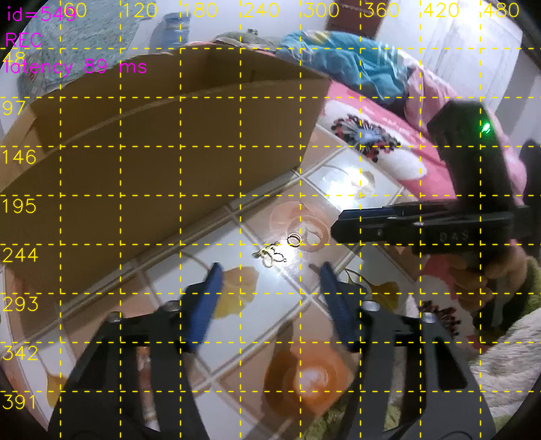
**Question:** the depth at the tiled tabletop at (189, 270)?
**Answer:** Approximately 147 mm.

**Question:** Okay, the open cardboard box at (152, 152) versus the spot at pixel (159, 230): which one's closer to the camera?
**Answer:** That's the open cardboard box at (152, 152).

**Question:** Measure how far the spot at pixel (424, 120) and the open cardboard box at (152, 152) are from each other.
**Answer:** approx 649 mm

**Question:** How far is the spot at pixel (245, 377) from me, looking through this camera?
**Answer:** Estimated at 107 mm.

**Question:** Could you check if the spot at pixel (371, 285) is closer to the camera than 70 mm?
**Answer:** Nope.

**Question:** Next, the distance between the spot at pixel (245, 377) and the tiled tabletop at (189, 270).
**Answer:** Roughly 89 mm.

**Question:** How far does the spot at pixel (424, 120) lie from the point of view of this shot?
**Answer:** I'd estimate 429 mm.

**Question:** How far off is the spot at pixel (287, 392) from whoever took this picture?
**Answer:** 105 mm or so.

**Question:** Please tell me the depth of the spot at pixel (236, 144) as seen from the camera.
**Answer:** That's 139 mm.

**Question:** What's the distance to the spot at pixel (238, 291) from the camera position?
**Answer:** Its depth is about 146 mm.

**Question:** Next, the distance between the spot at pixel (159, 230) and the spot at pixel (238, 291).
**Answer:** The distance is about 76 mm.

